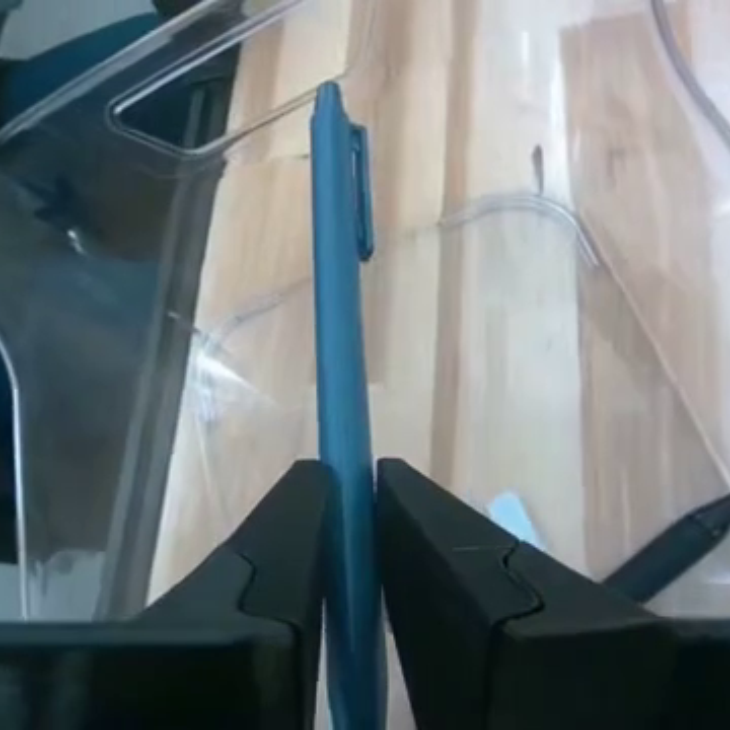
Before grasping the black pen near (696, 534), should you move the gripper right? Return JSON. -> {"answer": true}
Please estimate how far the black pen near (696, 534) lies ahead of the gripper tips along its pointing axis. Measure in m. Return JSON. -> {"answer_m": 0.049}
